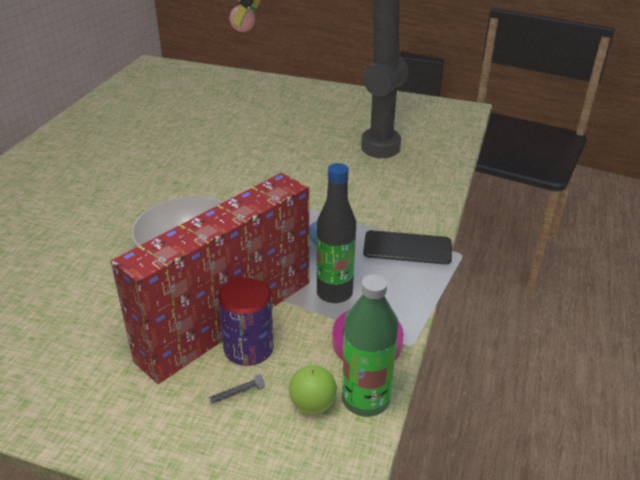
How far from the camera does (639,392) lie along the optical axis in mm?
2097

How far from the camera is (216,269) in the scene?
926mm

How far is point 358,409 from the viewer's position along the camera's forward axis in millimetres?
896

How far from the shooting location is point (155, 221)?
3.909 feet

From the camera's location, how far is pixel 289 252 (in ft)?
3.40

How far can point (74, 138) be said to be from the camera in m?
1.51

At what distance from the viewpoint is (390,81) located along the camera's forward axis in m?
1.33

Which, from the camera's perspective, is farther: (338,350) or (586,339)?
(586,339)

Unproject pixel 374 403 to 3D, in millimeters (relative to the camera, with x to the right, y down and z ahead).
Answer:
(71, 214, 886)

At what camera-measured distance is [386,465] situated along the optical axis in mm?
842

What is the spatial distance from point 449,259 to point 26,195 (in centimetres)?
81.9

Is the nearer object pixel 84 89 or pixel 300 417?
pixel 300 417

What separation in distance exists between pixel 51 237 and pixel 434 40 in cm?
243.2

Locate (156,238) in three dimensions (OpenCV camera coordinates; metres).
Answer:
(-0.216, -0.002, 0.896)

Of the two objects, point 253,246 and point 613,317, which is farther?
point 613,317

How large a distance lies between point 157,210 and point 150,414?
413 mm

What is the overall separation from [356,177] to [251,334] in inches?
21.64
